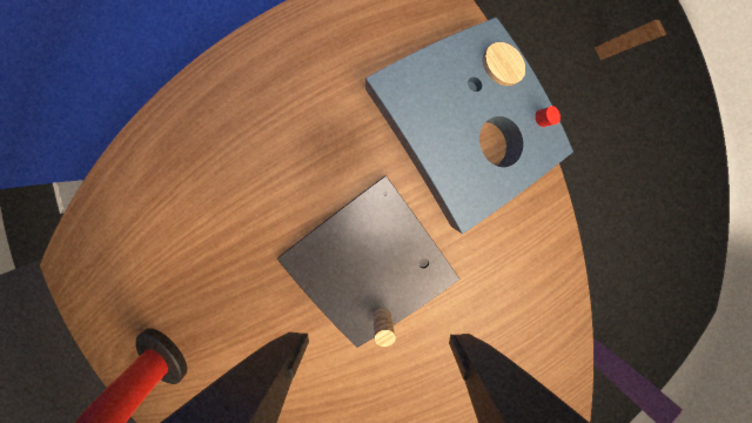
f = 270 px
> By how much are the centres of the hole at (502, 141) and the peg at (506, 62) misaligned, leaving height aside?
74 mm
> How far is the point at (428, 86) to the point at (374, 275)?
176 mm
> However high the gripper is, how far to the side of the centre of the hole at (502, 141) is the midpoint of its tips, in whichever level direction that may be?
165 mm
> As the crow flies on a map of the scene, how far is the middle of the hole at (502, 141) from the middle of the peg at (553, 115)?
53 mm
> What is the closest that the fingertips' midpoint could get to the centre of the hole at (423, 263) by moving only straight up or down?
49 mm
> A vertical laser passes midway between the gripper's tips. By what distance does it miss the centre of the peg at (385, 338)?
51 mm
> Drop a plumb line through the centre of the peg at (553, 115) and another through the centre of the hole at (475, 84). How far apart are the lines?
75 mm
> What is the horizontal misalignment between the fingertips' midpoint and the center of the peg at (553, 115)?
217 mm
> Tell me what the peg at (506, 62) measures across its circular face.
42 mm
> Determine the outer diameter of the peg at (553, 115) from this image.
17 mm
